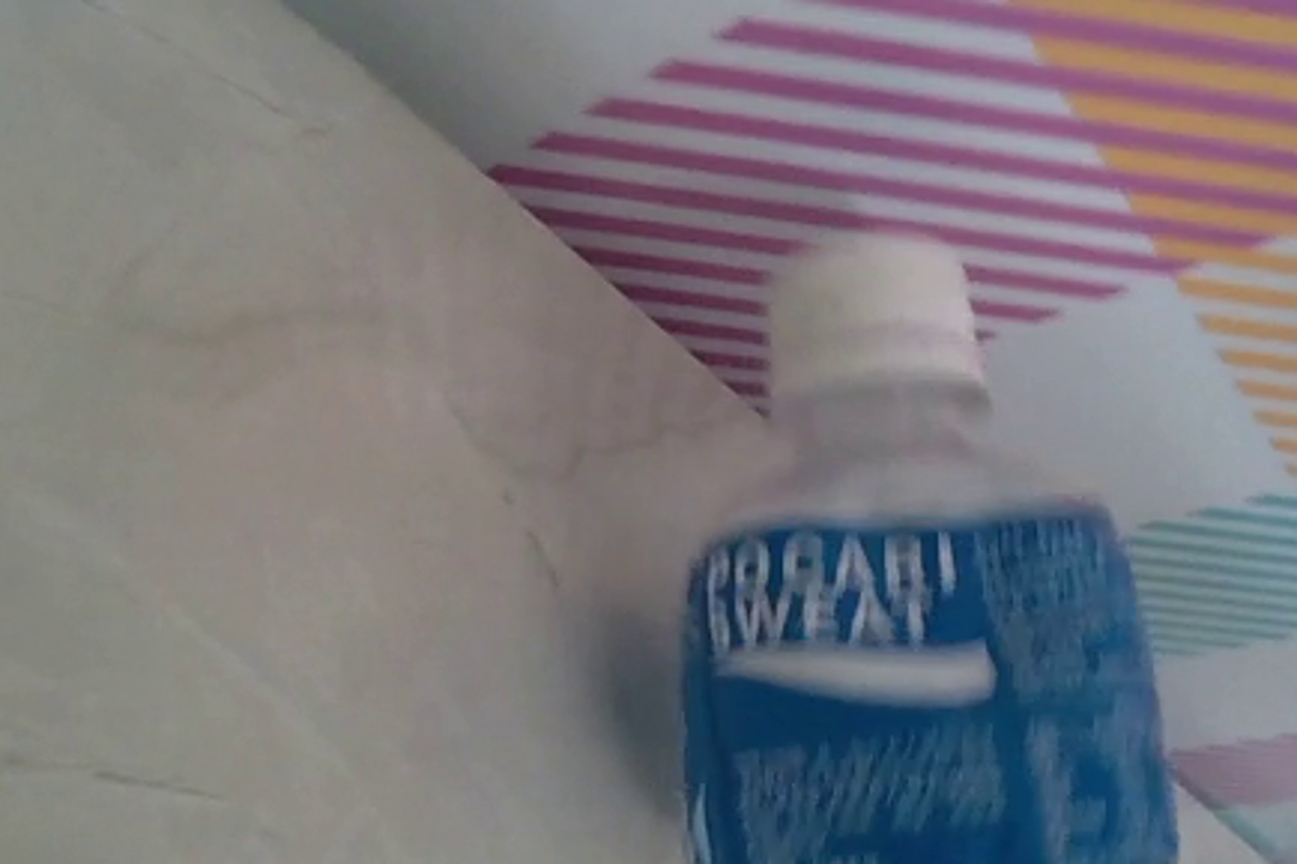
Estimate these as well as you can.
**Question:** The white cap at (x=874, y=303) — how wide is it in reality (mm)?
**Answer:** 30 mm or so.

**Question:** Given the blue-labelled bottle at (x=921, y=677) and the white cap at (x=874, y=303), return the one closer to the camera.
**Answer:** The blue-labelled bottle is nearer.

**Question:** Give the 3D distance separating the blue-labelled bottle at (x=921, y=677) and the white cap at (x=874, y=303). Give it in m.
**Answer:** 0.058 m or so.

